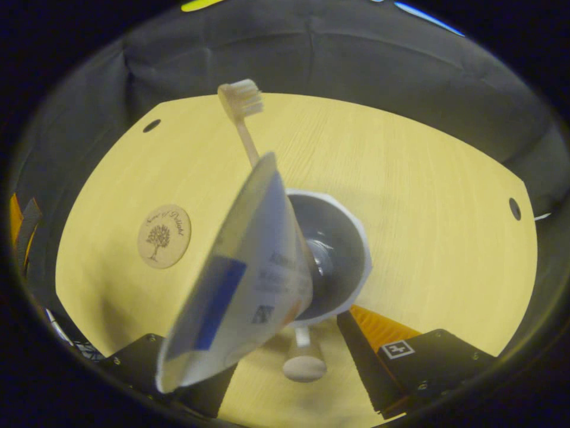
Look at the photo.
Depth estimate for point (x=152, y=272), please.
19.3 centimetres

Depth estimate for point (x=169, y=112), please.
37.9 centimetres

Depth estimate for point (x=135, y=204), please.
24.4 centimetres

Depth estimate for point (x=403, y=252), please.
17.1 centimetres

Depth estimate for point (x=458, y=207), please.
18.2 centimetres

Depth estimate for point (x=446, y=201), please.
18.9 centimetres

